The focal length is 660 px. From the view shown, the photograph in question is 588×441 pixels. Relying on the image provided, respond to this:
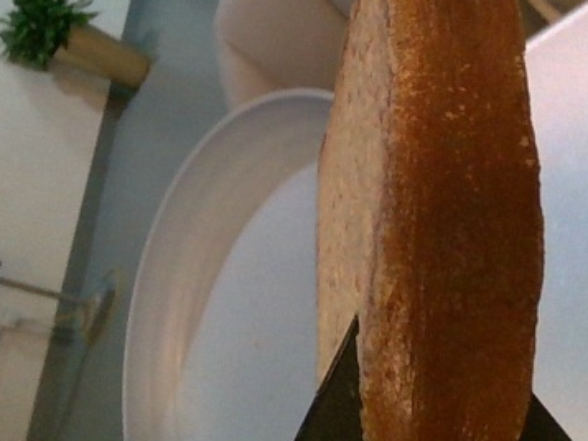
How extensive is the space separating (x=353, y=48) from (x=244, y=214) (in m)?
0.167

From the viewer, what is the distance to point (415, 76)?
0.072m

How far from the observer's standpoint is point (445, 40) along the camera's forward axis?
0.241 ft

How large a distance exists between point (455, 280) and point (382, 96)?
0.025 meters

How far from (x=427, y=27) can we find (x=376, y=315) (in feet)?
0.110

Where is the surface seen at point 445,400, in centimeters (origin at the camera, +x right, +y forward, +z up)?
(1.5, 6.6, -1.8)

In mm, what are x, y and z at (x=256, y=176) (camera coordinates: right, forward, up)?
(-15, 271, 18)

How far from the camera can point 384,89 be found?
0.250 feet

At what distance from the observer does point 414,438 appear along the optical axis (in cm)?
6.6

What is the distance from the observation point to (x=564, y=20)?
0.604 m

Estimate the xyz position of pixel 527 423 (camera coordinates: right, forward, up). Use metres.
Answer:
(0.025, 0.070, -0.022)

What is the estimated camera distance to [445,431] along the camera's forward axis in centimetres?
6.6

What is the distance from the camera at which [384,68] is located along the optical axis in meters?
0.078

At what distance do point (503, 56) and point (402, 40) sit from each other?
0.039 ft

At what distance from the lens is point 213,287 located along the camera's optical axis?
291 mm

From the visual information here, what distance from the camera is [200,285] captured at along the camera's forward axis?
294mm
